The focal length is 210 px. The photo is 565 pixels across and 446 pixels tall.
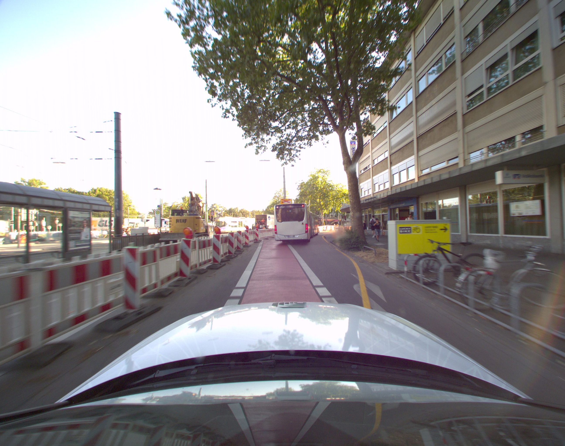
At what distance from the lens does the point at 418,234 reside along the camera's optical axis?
651 centimetres

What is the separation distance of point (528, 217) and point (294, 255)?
9.84m

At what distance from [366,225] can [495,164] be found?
14.6 metres

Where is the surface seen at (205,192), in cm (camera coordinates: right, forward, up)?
(-1194, 3116, 425)

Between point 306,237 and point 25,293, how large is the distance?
13428mm

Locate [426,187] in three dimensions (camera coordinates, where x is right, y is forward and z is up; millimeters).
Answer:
(7788, 11744, 1899)

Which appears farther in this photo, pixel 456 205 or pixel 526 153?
pixel 456 205

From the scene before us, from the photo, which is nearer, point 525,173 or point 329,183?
point 525,173

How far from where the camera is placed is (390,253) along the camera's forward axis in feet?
22.3

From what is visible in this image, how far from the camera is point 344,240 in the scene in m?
11.8

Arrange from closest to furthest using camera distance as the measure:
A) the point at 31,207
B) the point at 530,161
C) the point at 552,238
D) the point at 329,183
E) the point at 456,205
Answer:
the point at 530,161 < the point at 552,238 < the point at 31,207 < the point at 456,205 < the point at 329,183

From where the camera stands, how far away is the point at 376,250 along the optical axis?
10666mm

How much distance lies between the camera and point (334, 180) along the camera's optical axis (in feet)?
161

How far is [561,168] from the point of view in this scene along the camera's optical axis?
24.1ft

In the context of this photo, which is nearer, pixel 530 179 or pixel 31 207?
pixel 530 179

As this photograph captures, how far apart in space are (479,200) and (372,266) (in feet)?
26.7

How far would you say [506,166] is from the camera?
775cm

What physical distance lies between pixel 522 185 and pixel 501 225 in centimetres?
181

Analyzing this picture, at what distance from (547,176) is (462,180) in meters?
2.66

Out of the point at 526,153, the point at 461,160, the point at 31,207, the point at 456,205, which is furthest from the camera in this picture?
the point at 456,205

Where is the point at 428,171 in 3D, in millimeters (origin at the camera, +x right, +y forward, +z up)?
(9440, 14039, 3303)

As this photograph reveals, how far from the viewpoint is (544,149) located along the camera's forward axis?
5898 mm

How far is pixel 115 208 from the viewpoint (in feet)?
41.0
